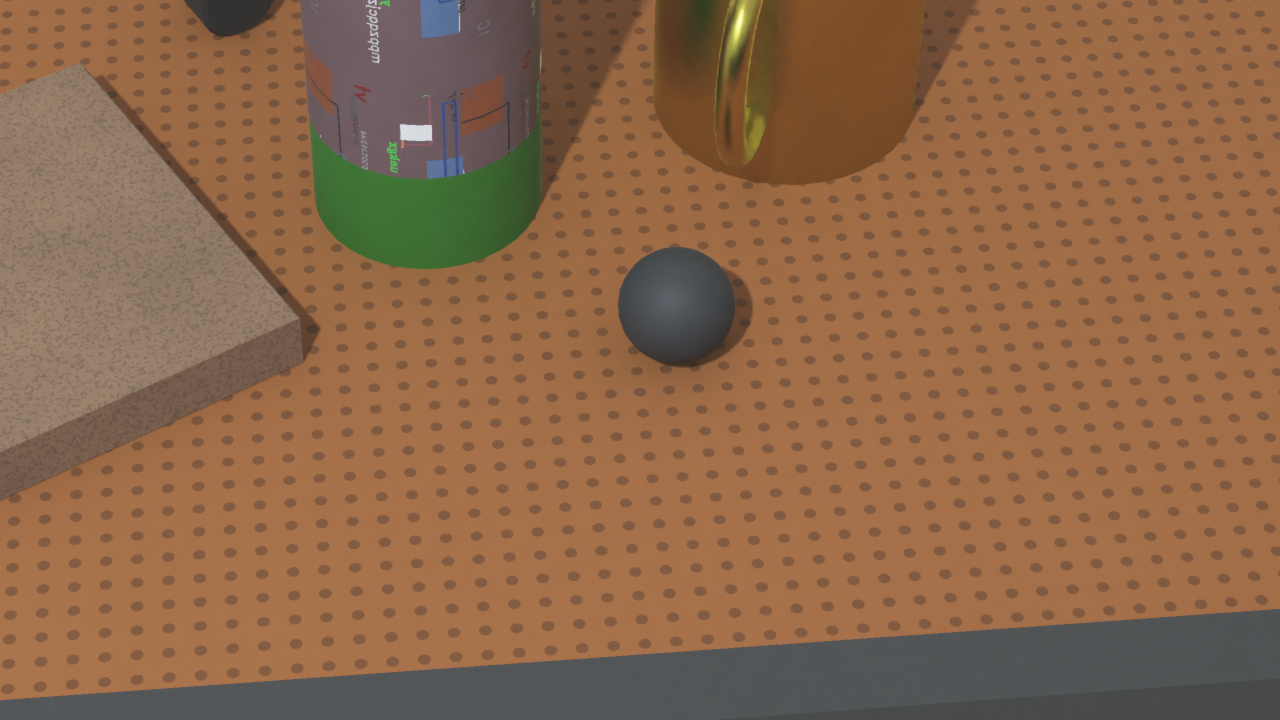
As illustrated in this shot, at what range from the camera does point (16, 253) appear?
1.028m

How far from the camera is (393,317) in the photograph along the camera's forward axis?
104.1 cm

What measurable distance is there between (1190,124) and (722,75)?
7.54 inches

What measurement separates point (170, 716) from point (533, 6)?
0.357m

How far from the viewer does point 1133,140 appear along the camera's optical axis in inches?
43.59

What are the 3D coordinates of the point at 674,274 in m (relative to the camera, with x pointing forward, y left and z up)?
(1.005, -0.011, 0.027)

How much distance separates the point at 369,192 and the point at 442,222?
0.083 feet

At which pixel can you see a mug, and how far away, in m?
(786, 83), 1.057 m

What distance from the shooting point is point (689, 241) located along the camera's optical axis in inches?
42.07

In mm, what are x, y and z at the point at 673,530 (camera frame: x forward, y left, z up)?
(980, -10, -52)

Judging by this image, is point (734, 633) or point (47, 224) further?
point (47, 224)

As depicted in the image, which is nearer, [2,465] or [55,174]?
[2,465]

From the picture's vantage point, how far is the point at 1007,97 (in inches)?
44.16

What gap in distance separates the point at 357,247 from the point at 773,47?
0.151 m

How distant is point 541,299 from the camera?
1048 millimetres

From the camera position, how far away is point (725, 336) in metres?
1.018

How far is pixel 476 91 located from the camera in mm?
1009

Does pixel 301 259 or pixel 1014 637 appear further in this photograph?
pixel 301 259
